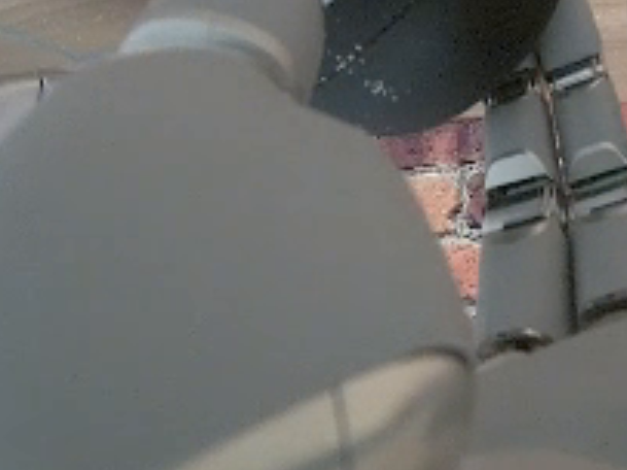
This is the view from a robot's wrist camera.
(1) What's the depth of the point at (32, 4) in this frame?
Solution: 573 millimeters
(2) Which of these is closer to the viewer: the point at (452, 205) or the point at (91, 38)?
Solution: the point at (91, 38)
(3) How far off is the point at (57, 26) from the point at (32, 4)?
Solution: 38 millimeters
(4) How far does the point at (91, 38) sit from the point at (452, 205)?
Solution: 355 millimeters
